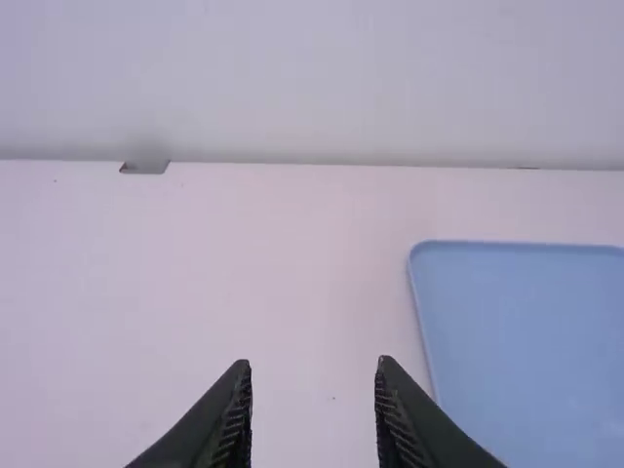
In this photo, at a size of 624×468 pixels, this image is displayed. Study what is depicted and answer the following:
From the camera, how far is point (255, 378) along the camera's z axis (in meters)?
0.323

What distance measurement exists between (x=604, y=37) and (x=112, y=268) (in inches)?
25.07

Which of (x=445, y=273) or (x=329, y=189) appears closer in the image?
(x=445, y=273)

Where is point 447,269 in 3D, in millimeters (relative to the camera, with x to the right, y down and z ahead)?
(144, 34, 412)

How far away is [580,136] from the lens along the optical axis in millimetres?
555

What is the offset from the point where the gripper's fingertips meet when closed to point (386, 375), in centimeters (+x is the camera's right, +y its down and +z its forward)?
(1.5, -0.5, -1.3)

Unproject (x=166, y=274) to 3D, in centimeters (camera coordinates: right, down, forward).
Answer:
(-15.6, 3.8, 40.5)

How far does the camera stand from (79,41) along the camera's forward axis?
474mm

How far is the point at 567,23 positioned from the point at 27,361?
671 mm

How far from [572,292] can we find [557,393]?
0.418 ft

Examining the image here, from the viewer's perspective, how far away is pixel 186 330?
1.166 ft

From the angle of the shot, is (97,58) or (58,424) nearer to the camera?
(58,424)

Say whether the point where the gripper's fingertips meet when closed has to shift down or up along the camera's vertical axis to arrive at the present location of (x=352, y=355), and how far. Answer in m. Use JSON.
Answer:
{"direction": "down", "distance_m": 0.069}

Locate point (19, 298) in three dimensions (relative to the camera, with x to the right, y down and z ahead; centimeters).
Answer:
(-29.1, 6.0, 37.6)

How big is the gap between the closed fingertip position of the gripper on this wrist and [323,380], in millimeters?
243

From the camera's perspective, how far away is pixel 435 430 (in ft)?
0.196

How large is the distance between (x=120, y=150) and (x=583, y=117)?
67.6cm

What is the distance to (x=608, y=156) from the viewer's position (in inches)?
22.65

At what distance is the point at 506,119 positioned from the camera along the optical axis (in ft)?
1.764

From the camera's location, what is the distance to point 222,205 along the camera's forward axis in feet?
1.612

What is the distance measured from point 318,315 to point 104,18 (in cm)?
43.4

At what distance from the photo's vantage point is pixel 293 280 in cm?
40.3

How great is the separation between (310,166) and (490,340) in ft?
1.103

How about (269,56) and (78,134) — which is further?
(78,134)

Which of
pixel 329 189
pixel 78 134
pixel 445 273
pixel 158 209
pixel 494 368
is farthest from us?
pixel 78 134

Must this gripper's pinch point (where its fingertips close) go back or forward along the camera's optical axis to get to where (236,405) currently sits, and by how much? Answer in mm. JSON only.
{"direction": "back", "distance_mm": 19}

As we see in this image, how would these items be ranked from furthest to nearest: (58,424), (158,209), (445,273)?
(158,209) → (445,273) → (58,424)
